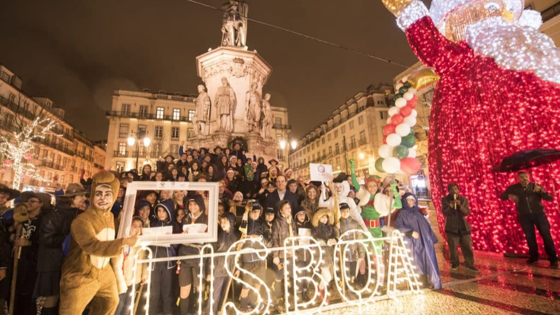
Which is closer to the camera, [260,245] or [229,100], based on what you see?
[260,245]

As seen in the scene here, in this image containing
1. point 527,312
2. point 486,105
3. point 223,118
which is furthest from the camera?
point 223,118

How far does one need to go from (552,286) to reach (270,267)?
188 inches

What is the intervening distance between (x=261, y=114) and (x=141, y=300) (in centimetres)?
1050

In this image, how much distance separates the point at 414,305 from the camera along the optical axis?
3.61m

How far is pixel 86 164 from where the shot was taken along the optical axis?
5016 cm

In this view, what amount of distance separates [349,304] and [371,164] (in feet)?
117

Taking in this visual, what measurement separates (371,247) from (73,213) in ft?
16.7

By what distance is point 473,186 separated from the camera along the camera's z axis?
235 inches

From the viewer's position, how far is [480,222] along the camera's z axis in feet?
19.6

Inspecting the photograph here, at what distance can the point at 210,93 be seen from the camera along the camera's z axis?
13469 millimetres

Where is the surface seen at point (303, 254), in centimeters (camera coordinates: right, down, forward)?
(38, 161, 407)

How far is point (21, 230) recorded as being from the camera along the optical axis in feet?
11.6

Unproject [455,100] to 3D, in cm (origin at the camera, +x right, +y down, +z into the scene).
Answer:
(449, -146, 628)

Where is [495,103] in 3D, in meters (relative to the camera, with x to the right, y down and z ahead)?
(5.06, -1.27, 5.79)

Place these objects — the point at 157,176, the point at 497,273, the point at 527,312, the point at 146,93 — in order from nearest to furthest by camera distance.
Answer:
the point at 527,312, the point at 497,273, the point at 157,176, the point at 146,93

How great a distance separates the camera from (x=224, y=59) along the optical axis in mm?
13078

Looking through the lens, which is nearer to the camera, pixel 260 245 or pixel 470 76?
pixel 260 245

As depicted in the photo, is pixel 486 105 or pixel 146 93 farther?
pixel 146 93

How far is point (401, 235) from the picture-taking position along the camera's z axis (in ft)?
13.3

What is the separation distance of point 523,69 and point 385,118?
117 ft

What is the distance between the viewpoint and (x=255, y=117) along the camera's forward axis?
12781 millimetres

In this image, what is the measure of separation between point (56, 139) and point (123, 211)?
162ft
